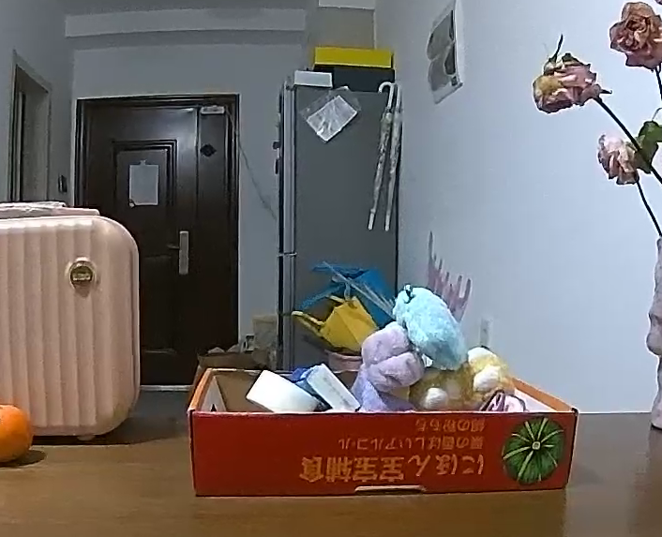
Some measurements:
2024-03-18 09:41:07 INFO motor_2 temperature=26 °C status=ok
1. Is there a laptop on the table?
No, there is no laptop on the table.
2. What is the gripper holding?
Nothing visible
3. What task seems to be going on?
Possibly sorting items in a box
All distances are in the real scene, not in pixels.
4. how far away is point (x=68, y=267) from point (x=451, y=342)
Close to 0.38 m.
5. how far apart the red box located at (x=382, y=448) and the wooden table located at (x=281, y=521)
0.11 m or so.
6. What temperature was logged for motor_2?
The logged temperature for motor_2 was 26 °C.
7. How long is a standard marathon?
A standard marathon is about 42.2 kilometres long.
